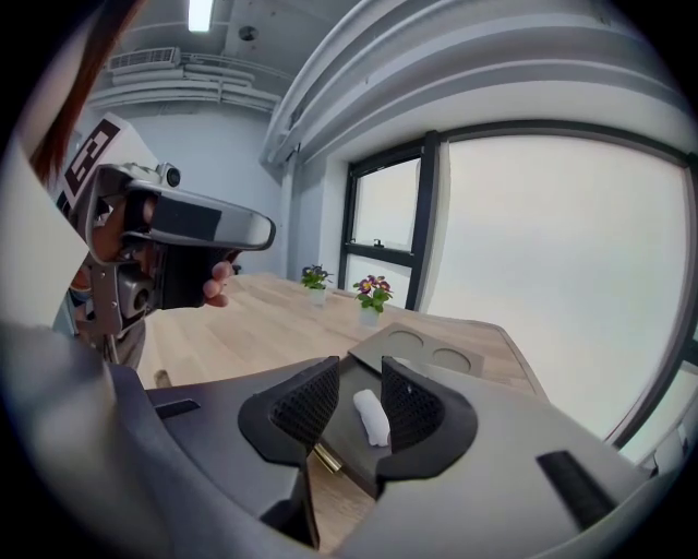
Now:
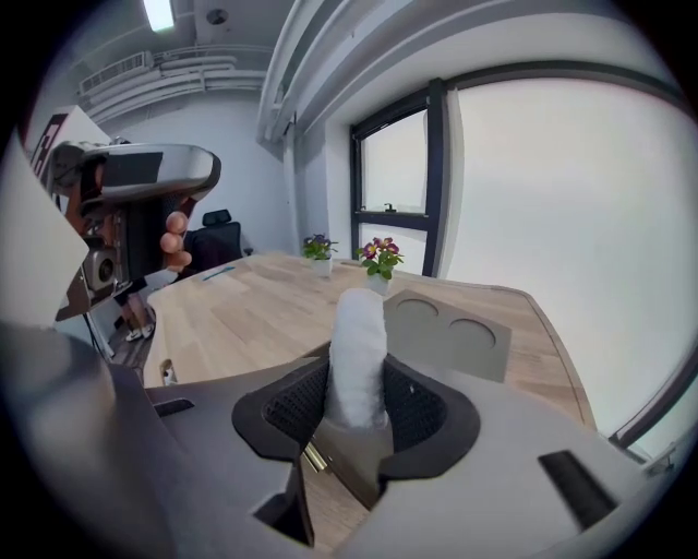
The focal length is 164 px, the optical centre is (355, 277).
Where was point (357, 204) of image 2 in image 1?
[347, 236]
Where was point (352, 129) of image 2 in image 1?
[351, 166]
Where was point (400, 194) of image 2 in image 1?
[389, 232]
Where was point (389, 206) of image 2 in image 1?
[378, 242]
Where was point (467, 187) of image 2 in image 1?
[450, 230]
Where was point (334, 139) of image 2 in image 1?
[333, 173]
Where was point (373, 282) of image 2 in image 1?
[366, 314]
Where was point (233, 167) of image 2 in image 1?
[235, 184]
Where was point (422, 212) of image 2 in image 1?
[408, 250]
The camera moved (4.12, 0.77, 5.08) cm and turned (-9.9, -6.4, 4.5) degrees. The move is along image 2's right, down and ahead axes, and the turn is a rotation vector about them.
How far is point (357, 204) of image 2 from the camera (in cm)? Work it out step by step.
Match in image 1: (347, 236)
Lens distortion: small
With the camera's turn undone = (347, 236) rotated by (9.9, 6.4, -4.5) degrees = (361, 204)
Disparity in x = 361 - 357 = 4 px, too small to triangulate
Depth ≈ 150.7 cm
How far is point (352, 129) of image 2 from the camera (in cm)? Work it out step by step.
Match in image 1: (351, 166)
Lens distortion: too large to triangulate
Depth ≈ 124.3 cm
